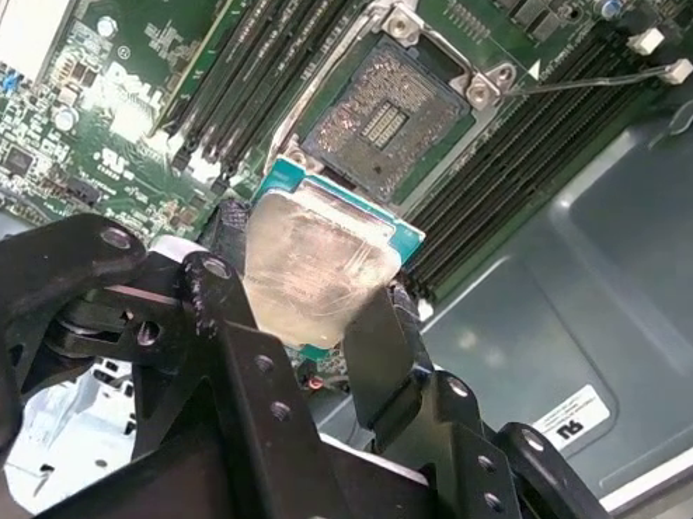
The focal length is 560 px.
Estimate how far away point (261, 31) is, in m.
0.228
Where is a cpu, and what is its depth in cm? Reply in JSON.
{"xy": [321, 254], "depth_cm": 14.3}
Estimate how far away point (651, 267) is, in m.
0.210
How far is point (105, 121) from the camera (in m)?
0.254
